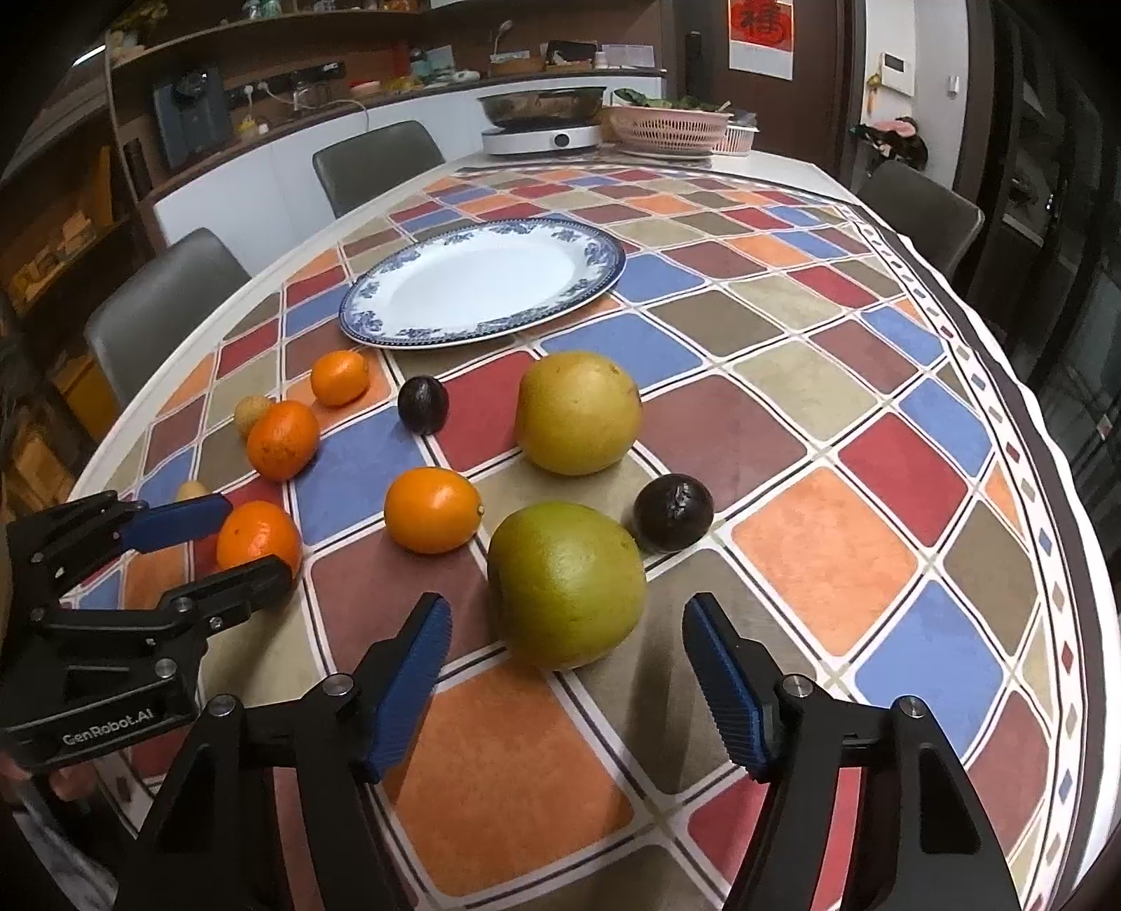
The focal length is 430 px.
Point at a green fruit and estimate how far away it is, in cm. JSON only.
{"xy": [566, 577], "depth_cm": 10.5}
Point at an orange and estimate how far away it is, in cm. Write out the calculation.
Position in the image: (434, 510)
Opposite edges: (434, 467), (434, 553)
Span in the image = 553 - 467 = 86 px
Actual span ≈ 3.1 cm
Depth = focal length × actual span / span in the image = 430 × 3.1 / 86 = 15.5 cm
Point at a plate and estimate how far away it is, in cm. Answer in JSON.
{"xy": [488, 279], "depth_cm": 29.5}
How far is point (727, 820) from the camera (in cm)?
9.5
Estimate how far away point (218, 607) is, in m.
0.101
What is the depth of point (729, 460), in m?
0.181
